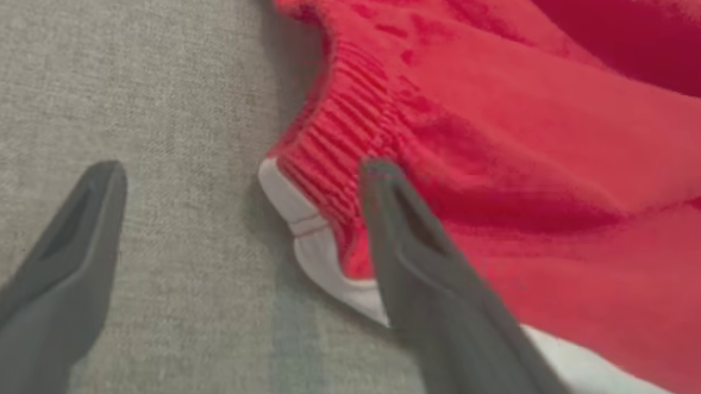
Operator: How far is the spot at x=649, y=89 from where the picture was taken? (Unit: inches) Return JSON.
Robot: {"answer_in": 8.0}
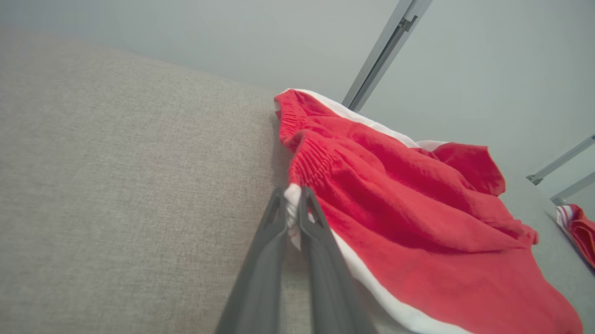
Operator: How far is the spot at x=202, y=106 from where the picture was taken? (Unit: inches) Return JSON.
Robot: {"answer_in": 8.7}
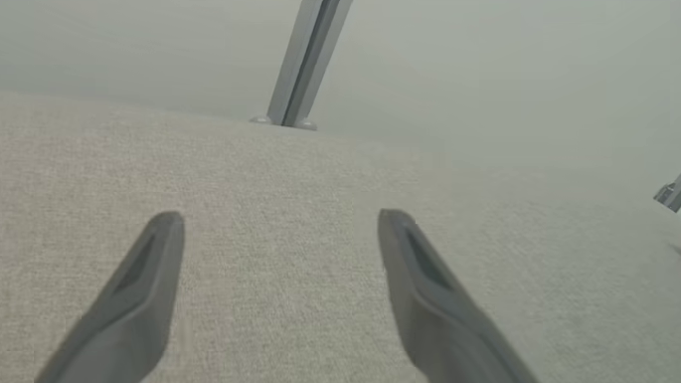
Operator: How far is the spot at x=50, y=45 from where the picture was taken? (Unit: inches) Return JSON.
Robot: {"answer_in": 20.2}
